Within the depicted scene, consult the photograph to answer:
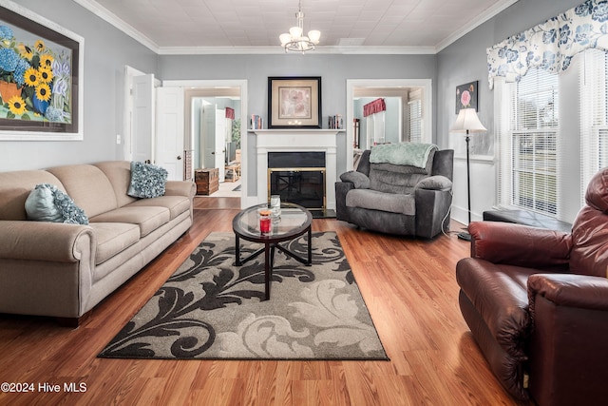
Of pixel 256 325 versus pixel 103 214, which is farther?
pixel 103 214

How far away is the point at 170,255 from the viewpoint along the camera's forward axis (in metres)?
3.69

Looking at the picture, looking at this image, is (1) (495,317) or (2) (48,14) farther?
(2) (48,14)

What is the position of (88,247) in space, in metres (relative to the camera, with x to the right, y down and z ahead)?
(-1.27, 0.26, 2.18)

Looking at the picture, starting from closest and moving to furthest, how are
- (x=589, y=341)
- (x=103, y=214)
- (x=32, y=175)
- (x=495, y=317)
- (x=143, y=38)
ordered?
(x=589, y=341)
(x=495, y=317)
(x=32, y=175)
(x=103, y=214)
(x=143, y=38)

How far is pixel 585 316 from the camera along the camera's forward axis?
1287 mm

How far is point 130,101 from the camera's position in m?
4.95

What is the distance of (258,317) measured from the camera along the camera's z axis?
7.52ft

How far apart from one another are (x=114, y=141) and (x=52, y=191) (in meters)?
2.47

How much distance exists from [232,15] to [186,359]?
4.10 meters

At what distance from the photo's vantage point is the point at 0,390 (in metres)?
1.59

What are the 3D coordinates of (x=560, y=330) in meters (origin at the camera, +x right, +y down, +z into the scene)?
(0.90, 0.45, 1.31)

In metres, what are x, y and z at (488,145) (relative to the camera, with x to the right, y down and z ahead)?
(2.28, -0.72, 4.57)

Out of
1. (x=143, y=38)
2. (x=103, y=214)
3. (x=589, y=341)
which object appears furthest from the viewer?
(x=143, y=38)

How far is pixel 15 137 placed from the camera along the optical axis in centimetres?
300

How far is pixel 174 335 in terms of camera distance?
6.81 feet

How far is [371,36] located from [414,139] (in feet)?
9.26

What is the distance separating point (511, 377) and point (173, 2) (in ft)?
14.9

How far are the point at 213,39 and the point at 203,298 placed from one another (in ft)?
14.4

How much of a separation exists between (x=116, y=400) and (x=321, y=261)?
214 cm

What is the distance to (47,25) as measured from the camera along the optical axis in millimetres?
3281

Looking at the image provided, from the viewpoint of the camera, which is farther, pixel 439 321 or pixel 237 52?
pixel 237 52

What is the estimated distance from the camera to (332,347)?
195 cm
